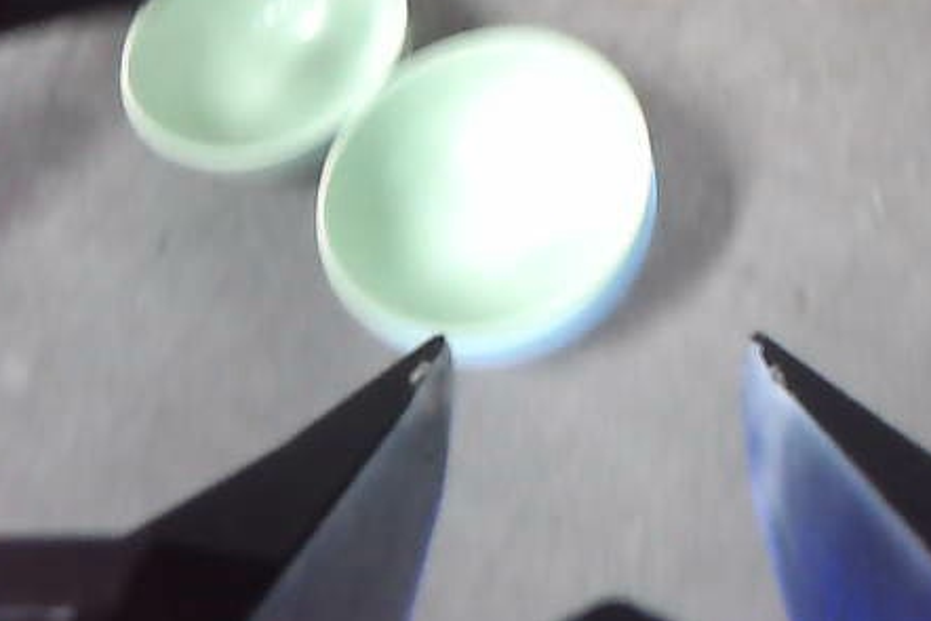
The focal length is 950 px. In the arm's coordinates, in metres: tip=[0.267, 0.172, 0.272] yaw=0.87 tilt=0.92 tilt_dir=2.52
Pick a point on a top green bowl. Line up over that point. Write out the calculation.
Top green bowl: at (268, 41)
Where the gripper would land: (664, 608)
Gap right in the image ≈ -0.197 m
Gap up in the image ≈ 0.269 m
Image right, in the arm's axes = (cos(yaw), sin(yaw)) = (cos(0.87), sin(0.87)) = (0.645, 0.764)
Image up, in the arm's axes = (-sin(yaw), cos(yaw)) = (-0.764, 0.645)
Move = gap right · image right + gap up · image up = -0.197 · (0.645, 0.764) + 0.269 · (-0.764, 0.645) = (-0.333, 0.023) m
Goal = tip + move = (0.267, 0.172) + (-0.333, 0.023) = (-0.066, 0.195) m
Distance to move = √((-0.333)² + 0.023²) = 0.334 m
Lined up before moving (within 0.02 m)? 0.334 ≥ 0.02, so no
